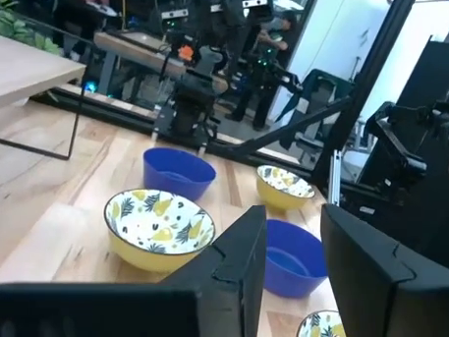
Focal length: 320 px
In the wrist camera image, the vertical offset of the patterned bowl at (161, 227) from the gripper's pointing line is 6.3 inches down.
Lining my fingers up with the patterned bowl at (161, 227) takes a sideways move of 5.8 inches left.
Projected onto the approach axis, the distance from the fingertips to the patterned bowl at (161, 227) comes to 10.2 inches.
